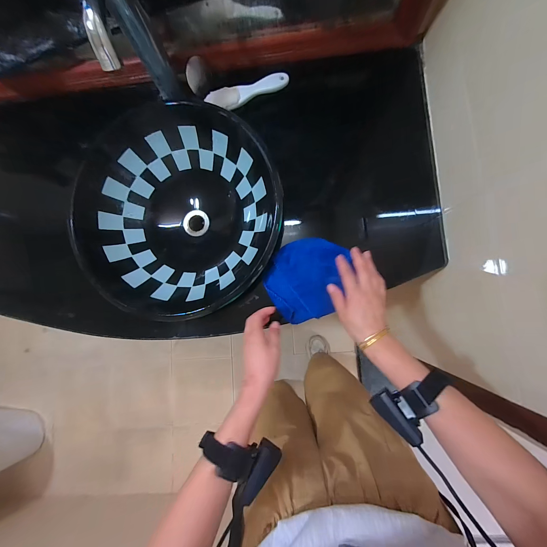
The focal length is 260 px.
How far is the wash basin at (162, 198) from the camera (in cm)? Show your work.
Edge pixels: (175, 102), (175, 321)
Physical span ≈ 45.4 cm
Apparent span = 321 − 102 = 219 px
Distance from the camera = focal length × physical span / apparent span = 260 × 45.4 / 219 = 53.9 cm
